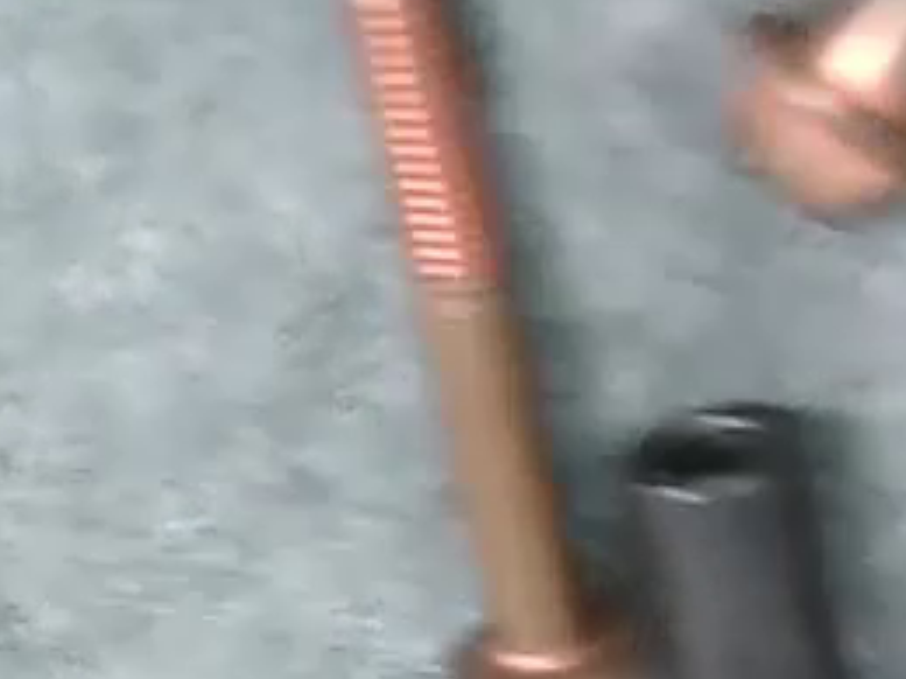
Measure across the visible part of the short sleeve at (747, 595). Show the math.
Actual span ≈ 1.7 cm
Opposite edges: (655, 614), (833, 578)
Apparent span = √((833 - 655)² + (614 - 578)²) = 182 px
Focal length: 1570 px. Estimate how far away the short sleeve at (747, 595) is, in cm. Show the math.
Depth = focal length × actual span / apparent span = 1570 × 1.7 / 182 = 14.7 cm
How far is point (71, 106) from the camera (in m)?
0.149
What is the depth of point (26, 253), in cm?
15.7
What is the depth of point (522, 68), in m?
0.141
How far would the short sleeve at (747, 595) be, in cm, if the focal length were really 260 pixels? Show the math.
Depth = focal length × actual span / apparent span = 260 × 1.7 / 182 = 2.4 cm
